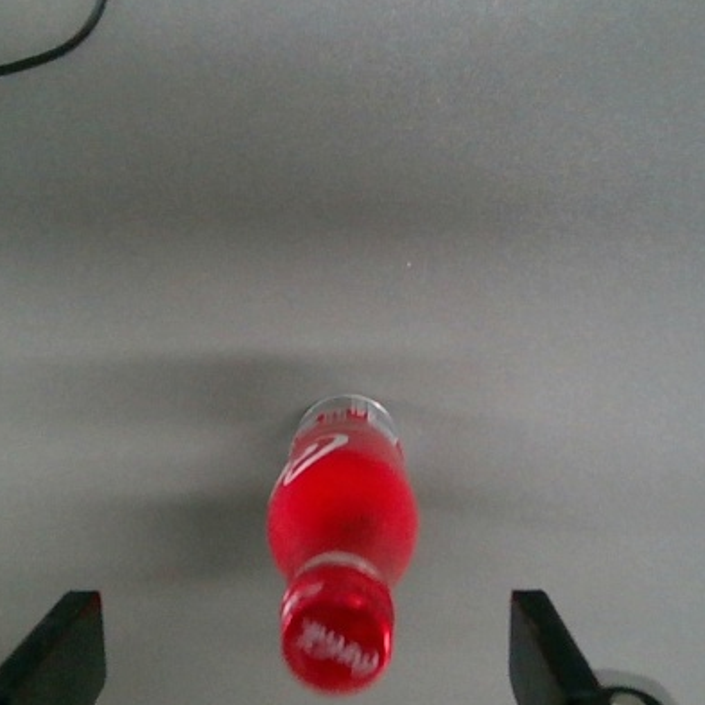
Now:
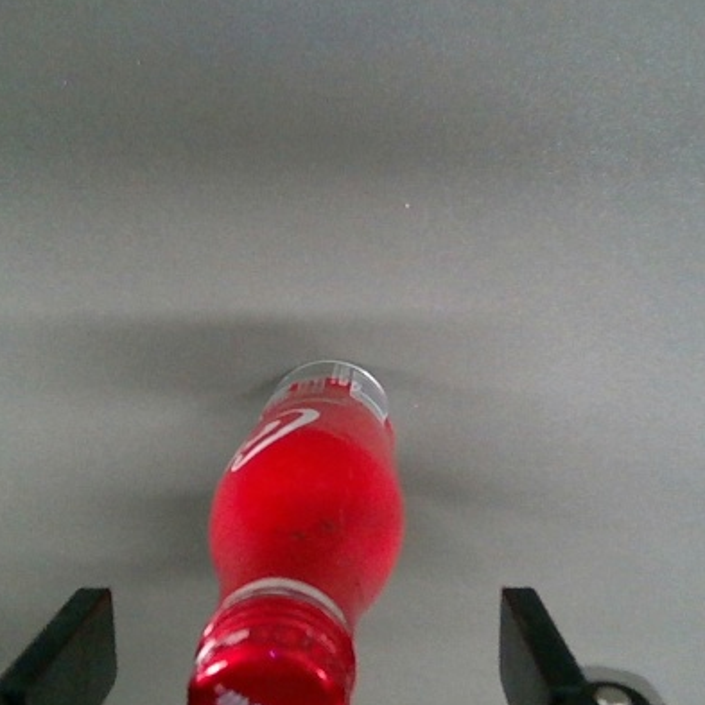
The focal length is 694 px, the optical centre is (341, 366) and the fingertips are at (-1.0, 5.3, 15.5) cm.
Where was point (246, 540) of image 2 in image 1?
[303, 533]
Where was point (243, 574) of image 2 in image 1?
[305, 555]
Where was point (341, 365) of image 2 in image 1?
[357, 398]
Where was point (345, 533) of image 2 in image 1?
[377, 527]
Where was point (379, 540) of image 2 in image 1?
[402, 533]
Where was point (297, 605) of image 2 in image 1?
[352, 569]
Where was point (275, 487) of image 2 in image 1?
[322, 494]
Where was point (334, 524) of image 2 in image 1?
[370, 520]
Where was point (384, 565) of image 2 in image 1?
[407, 554]
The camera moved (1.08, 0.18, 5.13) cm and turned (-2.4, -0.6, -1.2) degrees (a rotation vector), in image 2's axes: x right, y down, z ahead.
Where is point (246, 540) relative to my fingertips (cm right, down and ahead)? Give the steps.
In image 1: (303, 533)
Lens distortion: small
Without the rotation = (303, 533) rotated by (2.4, 0.6, 1.2) degrees = (307, 502)
Disparity in x = 307 − 246 = 61 px
Pixels from centre = 307 − 341 = -34 px
Depth = (focal length × move right − pixels from centre × move ahead) / disparity = (694 × 1.08 − (-34) × 5.13) / 61 = (749.52 − (-174.42)) / 61 = 923.94 / 61 = 15.1 cm
Right of the camera = (x − centre x) × depth / focal length = (246 − 341) × 15.1 / 694 = -2.1 cm
Down from the camera = (y − centre y) × depth / focal length = (540 − 366) × 15.1 / 694 = 3.8 cm
Offset = (right, down, depth) − fingertips = (-2.1, 3.8, 15.1) − (-1.0, 5.3, 15.5) = (-1.1, -1.5, -0.4) cm
Is that point where the fingertips would close? maybe
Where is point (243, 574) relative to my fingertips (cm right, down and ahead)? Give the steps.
In image 1: (305, 555)
Lens distortion: small
Without the rotation = (305, 555) rotated by (2.4, 0.6, 1.2) degrees = (309, 523)
Disparity in x = 309 − 243 = 66 px
Pixels from centre = 309 − 341 = -32 px
Depth = (focal length × move right − pixels from centre × move ahead) / disparity = (694 × 1.08 − (-32) × 5.13) / 66 = (749.52 − (-164.16)) / 66 = 913.68 / 66 = 13.8 cm
Right of the camera = (x − centre x) × depth / focal length = (243 − 341) × 13.8 / 694 = -1.9 cm
Down from the camera = (y − centre y) × depth / focal length = (574 − 366) × 13.8 / 694 = 4.1 cm
Offset = (right, down, depth) − fingertips = (-1.9, 4.1, 13.8) − (-1.0, 5.3, 15.5) = (-0.9, -1.2, -1.7) cm
Is that point where the fingertips would close? maybe
